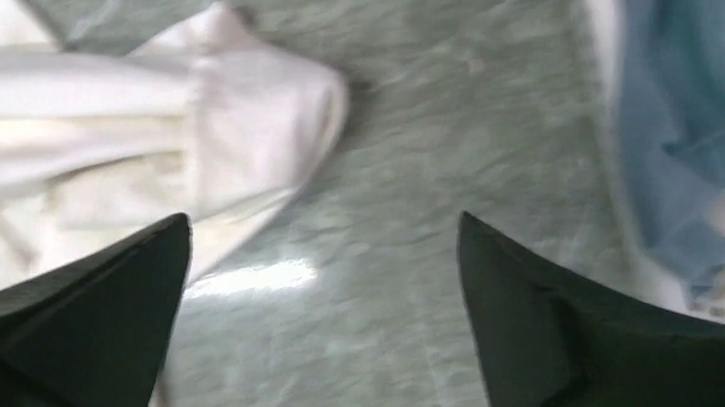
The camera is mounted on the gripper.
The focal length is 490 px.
**fingertips to the cloth located at (66, 150), forward component along the gripper's axis only? Tell me briefly.**
About 0.086 meters, forward only.

**From the jaws, how far left or right is the cloth located at (66, 150)? Tell me briefly.**
Approximately 0.138 meters to the left.

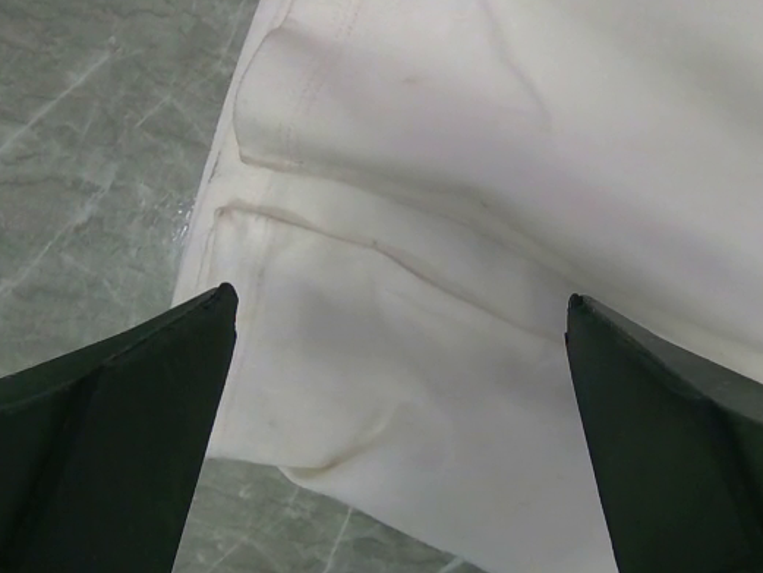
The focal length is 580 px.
**fingertips to the fabric located at (504, 104), forward component along the gripper's axis only? Tell me briefly.**
About 0.081 meters, forward only.

**From the jaws, how far left or right is the fabric located at (504, 104)? Tell me briefly.**
Approximately 0.033 meters to the right.

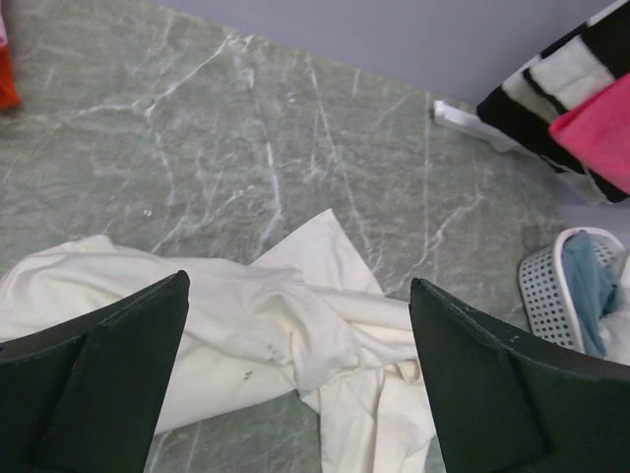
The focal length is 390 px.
**fingertips to the cloth located at (302, 320), forward component along the gripper's axis only? Tell me briefly.**
About 0.091 meters, forward only.

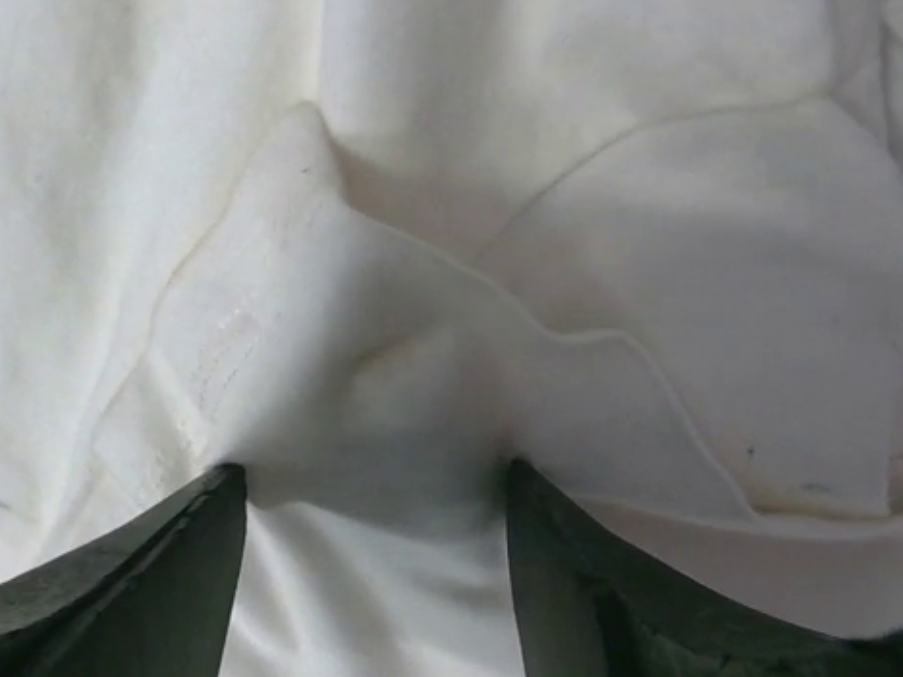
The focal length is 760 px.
**fingertips to the cloth located at (369, 215), forward component along the gripper's axis only? Tell me briefly.**
About 0.021 meters, forward only.

